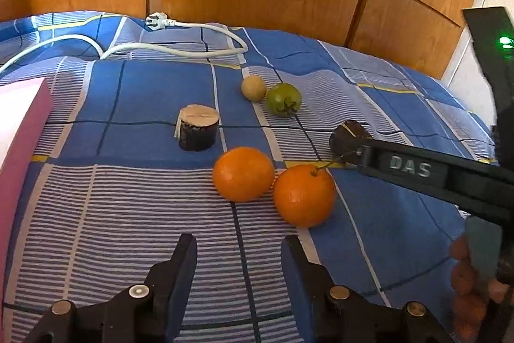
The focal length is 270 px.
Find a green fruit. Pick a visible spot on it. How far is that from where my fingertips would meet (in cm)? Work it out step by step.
Where the fingertips would meet: at (237, 239), depth ≈ 13.1 cm
Green fruit: at (284, 99), depth ≈ 23.0 cm
Forward = object depth − fingertip depth = 23.0 − 13.1 = 9.9 cm
Right of the fingertips ≈ 4.2 cm
Down from the fingertips ≈ -9.9 cm
Straight-line distance = √(forward² + right² + down²) = √(9.9² + 4.2² + (-9.9)²) = 14.6 cm
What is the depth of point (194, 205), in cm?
15.8
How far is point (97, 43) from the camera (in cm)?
30.1
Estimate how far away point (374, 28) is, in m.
0.445
